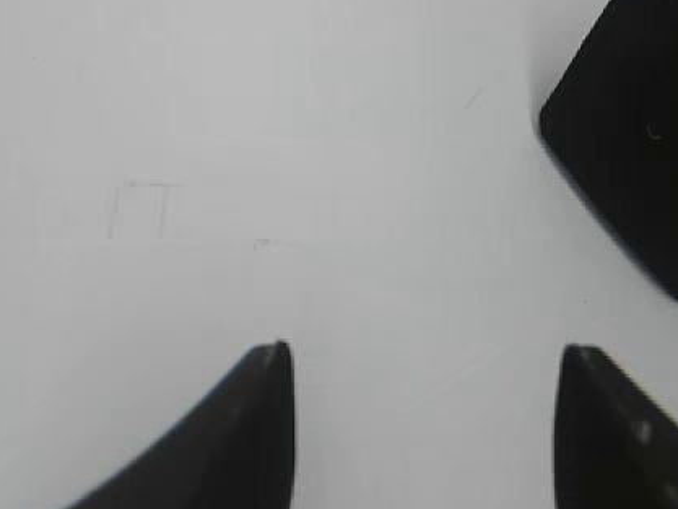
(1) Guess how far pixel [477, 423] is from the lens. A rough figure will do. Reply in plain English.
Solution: It's 39 centimeters away.
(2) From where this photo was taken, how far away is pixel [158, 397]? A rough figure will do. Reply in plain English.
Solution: 39 centimeters or so.
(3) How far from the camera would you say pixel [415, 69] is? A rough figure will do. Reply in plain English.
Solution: 55 centimeters or so.
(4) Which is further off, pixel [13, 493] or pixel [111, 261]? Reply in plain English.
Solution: Pixel [111, 261] is farther.
